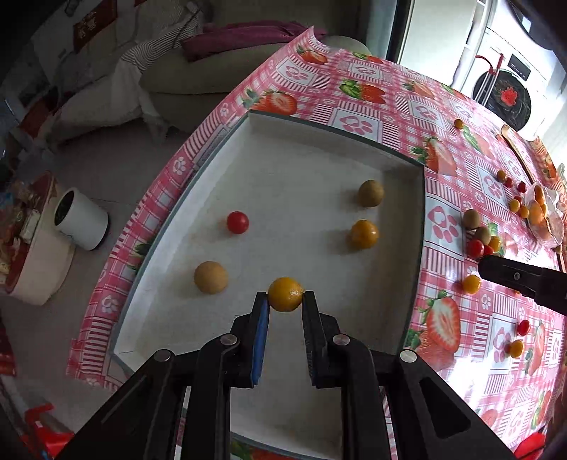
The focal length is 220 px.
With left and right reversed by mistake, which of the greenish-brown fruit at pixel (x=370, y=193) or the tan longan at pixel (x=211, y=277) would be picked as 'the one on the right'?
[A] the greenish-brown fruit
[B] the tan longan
[B] the tan longan
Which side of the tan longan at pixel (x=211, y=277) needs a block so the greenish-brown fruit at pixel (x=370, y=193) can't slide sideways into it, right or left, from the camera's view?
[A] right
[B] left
[A] right
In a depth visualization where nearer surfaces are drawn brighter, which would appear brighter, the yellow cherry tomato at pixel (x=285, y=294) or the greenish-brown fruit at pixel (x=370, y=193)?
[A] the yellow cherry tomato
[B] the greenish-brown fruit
[A] the yellow cherry tomato
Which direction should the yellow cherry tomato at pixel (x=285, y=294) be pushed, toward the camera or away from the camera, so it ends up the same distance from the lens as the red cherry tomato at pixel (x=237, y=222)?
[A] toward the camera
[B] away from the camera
[B] away from the camera
